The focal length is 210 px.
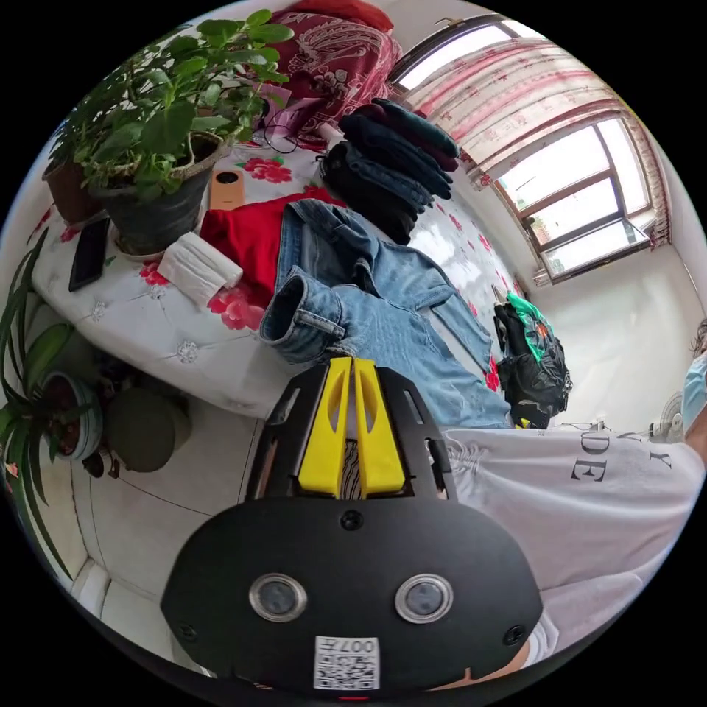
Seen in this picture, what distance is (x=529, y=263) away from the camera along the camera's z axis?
5.504 feet

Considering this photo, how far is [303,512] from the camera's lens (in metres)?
0.047

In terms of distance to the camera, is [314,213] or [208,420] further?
[208,420]

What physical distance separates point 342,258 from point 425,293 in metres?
0.253

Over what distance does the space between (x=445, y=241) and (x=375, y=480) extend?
1.082 metres

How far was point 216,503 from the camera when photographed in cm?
71.6

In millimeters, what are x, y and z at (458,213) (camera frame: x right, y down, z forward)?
(772, -1088, 1212)

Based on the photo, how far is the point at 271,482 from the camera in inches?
2.32

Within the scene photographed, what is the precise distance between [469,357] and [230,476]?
3.799ft

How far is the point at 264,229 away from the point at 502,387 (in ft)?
3.353

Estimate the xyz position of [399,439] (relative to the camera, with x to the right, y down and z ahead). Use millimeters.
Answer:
(17, 31, 75)

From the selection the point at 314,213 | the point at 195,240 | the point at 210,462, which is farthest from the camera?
the point at 210,462

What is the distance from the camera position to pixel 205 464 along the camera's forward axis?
753mm

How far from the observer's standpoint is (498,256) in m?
1.610

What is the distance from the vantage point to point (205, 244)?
9.75 inches

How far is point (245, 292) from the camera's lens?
303 millimetres

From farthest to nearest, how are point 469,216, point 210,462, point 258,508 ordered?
point 469,216, point 210,462, point 258,508

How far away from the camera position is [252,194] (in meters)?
0.340

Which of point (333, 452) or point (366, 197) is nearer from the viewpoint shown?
point (333, 452)

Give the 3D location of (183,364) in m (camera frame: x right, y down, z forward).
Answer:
(-0.240, 0.008, 0.231)

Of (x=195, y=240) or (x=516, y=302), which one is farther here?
(x=516, y=302)

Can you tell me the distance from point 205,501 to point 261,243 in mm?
1113

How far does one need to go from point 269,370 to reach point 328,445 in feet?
0.847
